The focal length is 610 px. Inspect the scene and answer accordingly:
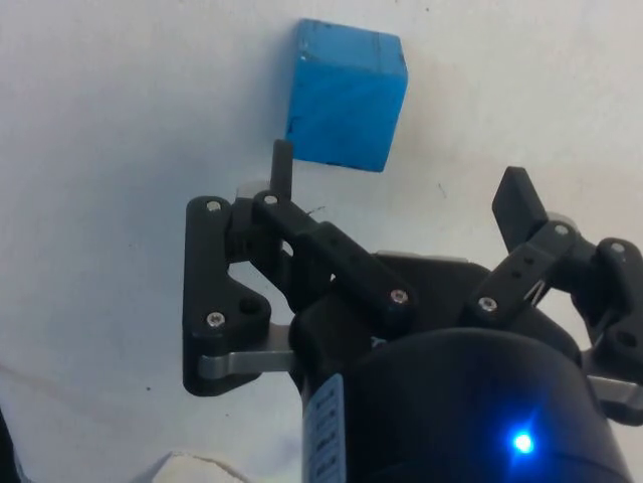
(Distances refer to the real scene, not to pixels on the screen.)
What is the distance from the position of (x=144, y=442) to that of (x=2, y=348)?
145mm

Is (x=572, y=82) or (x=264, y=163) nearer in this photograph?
(x=572, y=82)

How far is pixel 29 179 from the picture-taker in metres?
0.361

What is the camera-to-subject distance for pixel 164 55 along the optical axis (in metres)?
0.311

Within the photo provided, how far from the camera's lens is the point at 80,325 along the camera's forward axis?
440 mm

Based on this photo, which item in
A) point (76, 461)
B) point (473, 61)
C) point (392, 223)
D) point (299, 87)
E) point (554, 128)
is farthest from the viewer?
point (76, 461)

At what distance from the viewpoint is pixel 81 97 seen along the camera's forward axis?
12.87 inches

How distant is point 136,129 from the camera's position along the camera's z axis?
1.109ft

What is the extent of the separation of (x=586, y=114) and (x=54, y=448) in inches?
19.53

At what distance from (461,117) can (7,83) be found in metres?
0.241

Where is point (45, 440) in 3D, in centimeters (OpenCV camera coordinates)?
(-24.0, 16.2, 53.3)

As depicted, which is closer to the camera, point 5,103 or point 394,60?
point 394,60

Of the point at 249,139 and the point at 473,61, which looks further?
the point at 249,139

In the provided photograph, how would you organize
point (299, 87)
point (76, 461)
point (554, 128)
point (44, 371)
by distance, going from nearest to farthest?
point (299, 87), point (554, 128), point (44, 371), point (76, 461)

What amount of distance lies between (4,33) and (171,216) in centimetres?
12.9

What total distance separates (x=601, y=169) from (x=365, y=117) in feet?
0.530

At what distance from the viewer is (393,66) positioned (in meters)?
0.265

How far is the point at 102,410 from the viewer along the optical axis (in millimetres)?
504

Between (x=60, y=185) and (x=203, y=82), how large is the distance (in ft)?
0.373

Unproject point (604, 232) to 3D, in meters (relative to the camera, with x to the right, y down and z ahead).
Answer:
(0.172, -0.012, 0.378)

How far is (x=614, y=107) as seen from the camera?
0.325 metres

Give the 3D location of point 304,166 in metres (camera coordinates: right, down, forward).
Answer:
(-0.011, -0.049, 0.351)

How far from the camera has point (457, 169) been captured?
35.0cm
